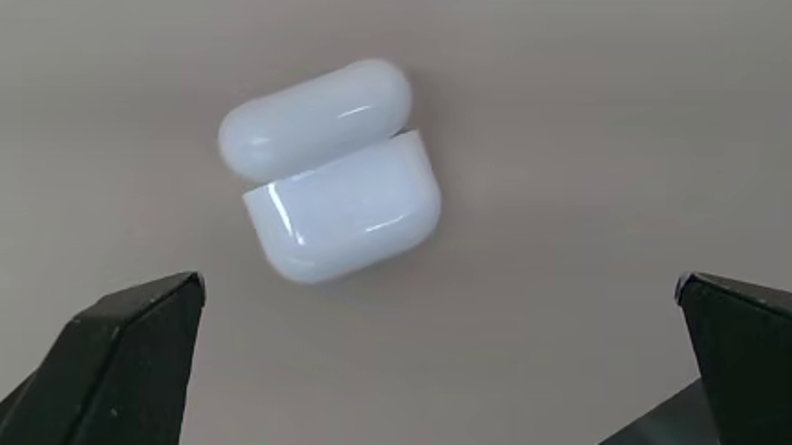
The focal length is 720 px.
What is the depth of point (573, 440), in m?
0.206
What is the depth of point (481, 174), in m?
0.199
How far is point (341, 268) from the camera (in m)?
0.183
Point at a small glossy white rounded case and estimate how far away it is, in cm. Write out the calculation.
Position in the image: (350, 202)
Endpoints: (302, 83), (367, 263)
Apparent size = √((367 − 302)² + (263 − 83)²) = 191 px
Real size ≈ 4.8 cm
Distance = focal length × real size ÷ apparent size = 720 × 4.8 ÷ 191 = 18.1 cm
